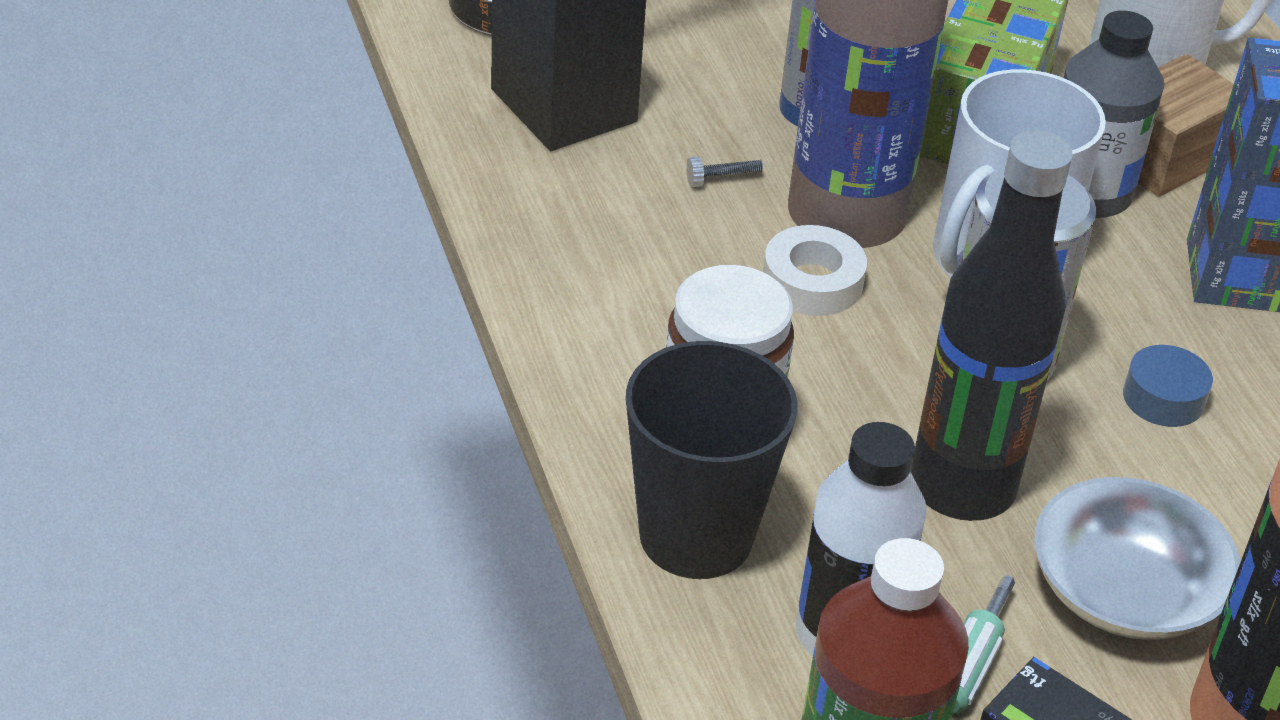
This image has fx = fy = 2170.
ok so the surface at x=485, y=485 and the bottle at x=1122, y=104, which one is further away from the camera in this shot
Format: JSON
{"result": "surface at x=485, y=485"}
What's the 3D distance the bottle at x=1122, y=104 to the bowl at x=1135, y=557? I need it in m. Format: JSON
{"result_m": 0.30}
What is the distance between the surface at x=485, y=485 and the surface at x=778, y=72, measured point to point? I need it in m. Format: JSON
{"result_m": 1.00}
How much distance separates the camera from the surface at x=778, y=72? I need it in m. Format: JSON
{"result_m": 1.47}
